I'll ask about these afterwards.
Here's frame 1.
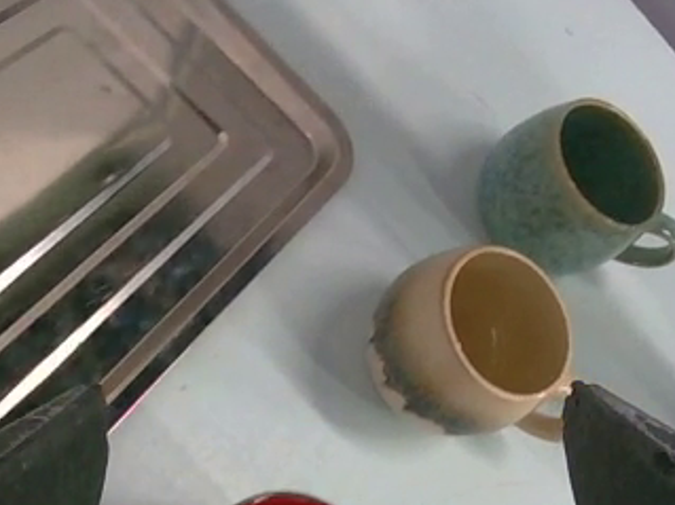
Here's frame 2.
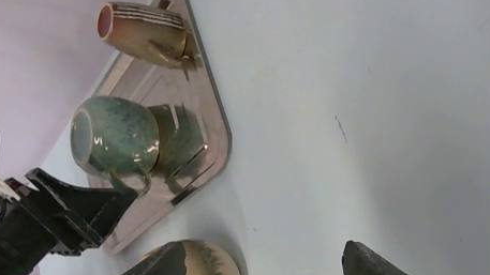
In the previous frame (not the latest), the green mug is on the right.
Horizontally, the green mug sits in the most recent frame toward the left.
